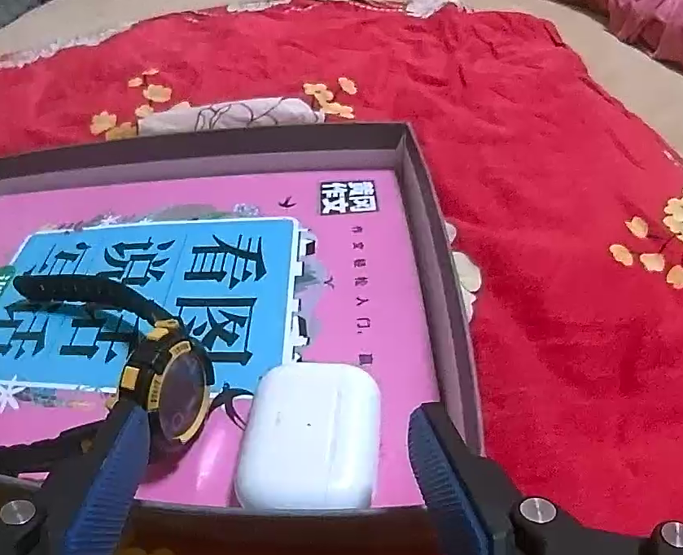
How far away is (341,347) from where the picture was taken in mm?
201

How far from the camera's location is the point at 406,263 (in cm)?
23.6

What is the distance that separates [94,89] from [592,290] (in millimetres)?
436

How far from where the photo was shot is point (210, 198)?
11.16 inches

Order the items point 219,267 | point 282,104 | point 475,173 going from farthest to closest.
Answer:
point 282,104 → point 475,173 → point 219,267

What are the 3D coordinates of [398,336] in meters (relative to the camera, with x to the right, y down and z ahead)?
(0.023, 0.024, 0.204)

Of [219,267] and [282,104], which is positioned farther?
[282,104]

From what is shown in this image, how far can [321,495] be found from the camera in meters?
0.134

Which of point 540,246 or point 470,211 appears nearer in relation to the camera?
point 540,246

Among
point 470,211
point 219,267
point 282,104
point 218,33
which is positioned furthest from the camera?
point 218,33

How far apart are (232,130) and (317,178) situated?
0.193 feet

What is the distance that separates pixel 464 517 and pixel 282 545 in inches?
3.27

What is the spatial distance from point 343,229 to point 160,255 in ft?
0.312

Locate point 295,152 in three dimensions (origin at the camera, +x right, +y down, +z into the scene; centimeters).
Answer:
(-2.7, -7.5, 29.6)

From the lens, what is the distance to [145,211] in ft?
0.909

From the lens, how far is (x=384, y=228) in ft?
0.841

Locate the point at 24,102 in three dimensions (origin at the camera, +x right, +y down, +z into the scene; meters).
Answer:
(-0.323, -0.185, 0.424)

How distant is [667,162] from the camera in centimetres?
32.4

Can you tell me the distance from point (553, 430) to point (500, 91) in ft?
1.002

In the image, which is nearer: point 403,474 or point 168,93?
point 403,474

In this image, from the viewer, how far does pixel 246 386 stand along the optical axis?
18.7 cm

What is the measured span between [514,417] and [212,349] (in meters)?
0.124

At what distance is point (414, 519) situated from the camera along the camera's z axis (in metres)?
0.124
